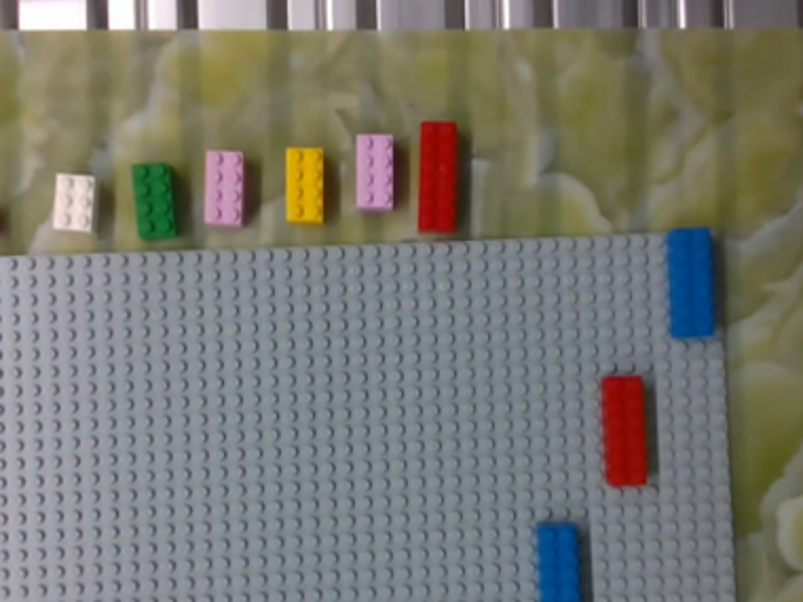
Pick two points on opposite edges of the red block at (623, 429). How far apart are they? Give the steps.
Actual size ≈ 4.6 cm
Endpoints: (622, 376), (626, 483)
Size in the image = sqrt((626 - 622)^2 + (483 - 376)^2) = 107 px
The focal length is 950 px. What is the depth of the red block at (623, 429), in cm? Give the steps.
Depth = focal length * actual size / size in the image = 950 * 4.6 / 107 = 40.8 cm
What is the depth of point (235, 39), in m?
0.423
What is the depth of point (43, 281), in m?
0.417
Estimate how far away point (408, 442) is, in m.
0.419
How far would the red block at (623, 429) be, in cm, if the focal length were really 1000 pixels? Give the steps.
Depth = focal length * actual size / size in the image = 1000 * 4.6 / 107 = 43.0 cm
